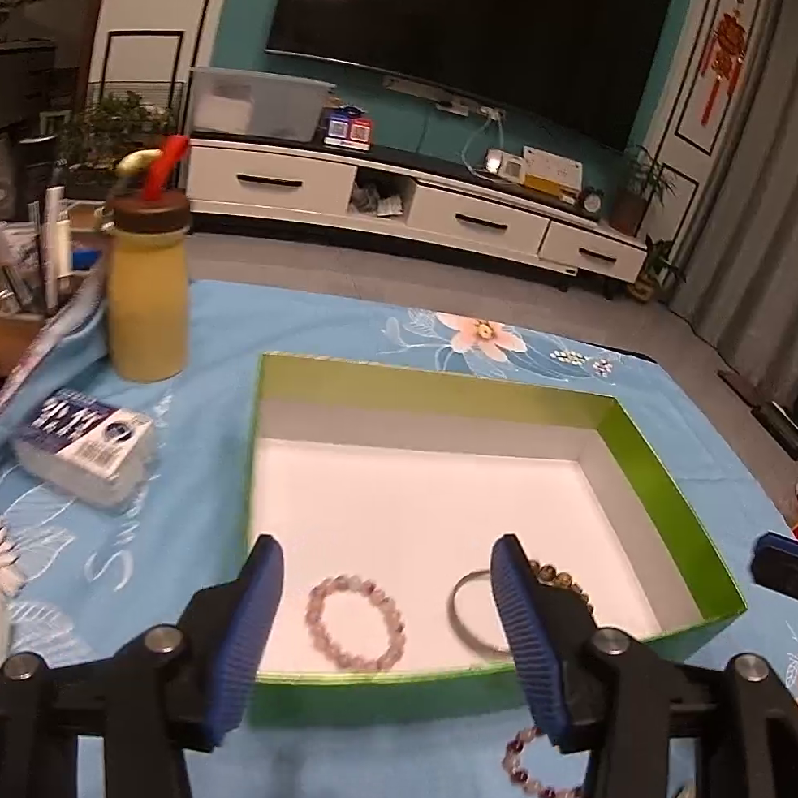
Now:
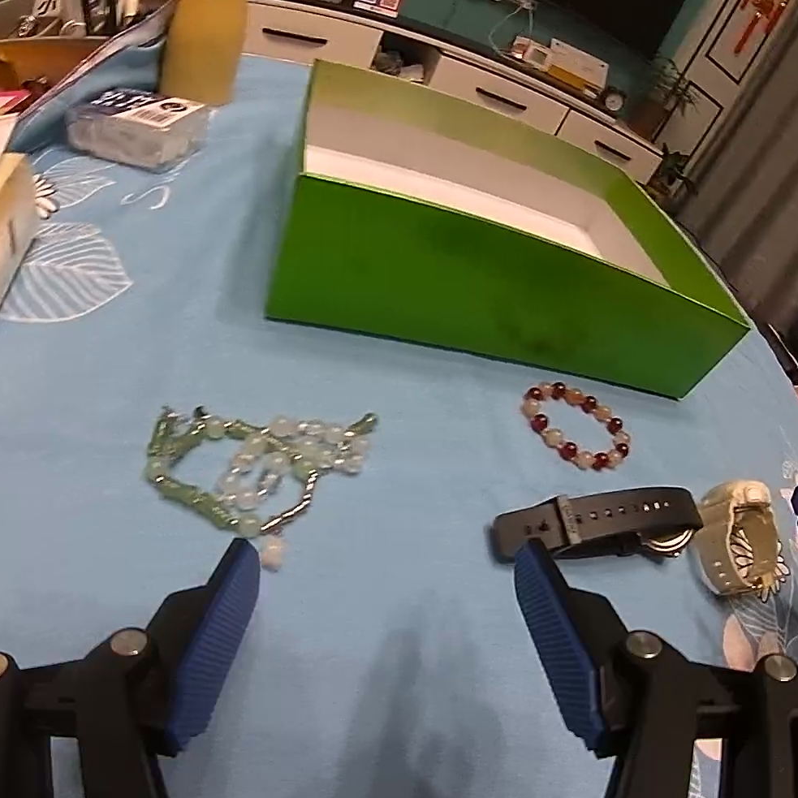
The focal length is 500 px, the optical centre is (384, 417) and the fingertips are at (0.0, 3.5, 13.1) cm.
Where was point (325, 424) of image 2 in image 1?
out of view
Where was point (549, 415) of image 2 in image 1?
[528, 767]
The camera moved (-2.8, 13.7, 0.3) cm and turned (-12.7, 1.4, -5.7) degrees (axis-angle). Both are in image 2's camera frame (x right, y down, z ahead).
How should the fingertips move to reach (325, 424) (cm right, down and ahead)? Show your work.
Match in image 1: out of view, so can't triangulate
Depth by eye ≈ 19.1 cm
Right of the camera = (x - centre x) · depth / focal length = (325 - 384) · 19.1 / 500 = -2.3 cm
Down from the camera = (y - centre y) · depth / focal length = (424 - 417) · 19.1 / 500 = 0.3 cm
Offset = (right, down, depth) - fingertips = (-2.3, 0.3, 19.1) - (0.0, 3.5, 13.1) = (-2.3, -3.2, 6.0) cm
If I closed now, would that point be between the fingertips? no
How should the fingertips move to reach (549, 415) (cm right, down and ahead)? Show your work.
Match in image 1: (528, 767)
Lens distortion: too large to triangulate
Depth by eye ≈ 24.2 cm
Right of the camera ≈ 8.3 cm
Down from the camera ≈ -0.1 cm
Offset = (right, down, depth) - fingertips = (8.3, -0.1, 24.2) - (0.0, 3.5, 13.1) = (8.3, -3.6, 11.1) cm
If I closed now, would that point be between the fingertips? no
